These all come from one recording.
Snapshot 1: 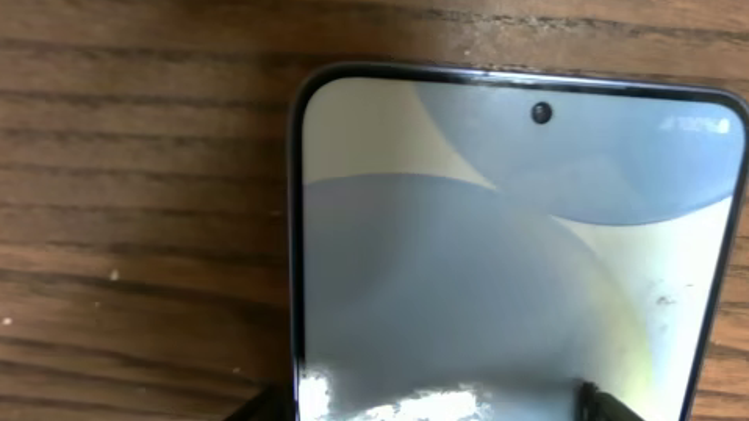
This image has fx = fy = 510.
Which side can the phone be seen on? right
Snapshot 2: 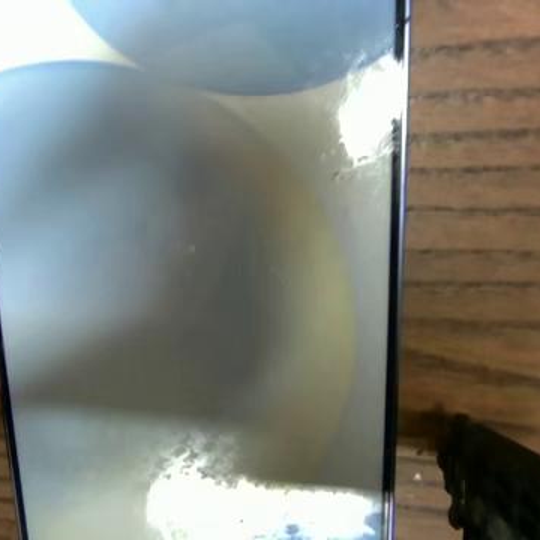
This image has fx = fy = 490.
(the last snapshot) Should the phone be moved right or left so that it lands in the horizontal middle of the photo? right
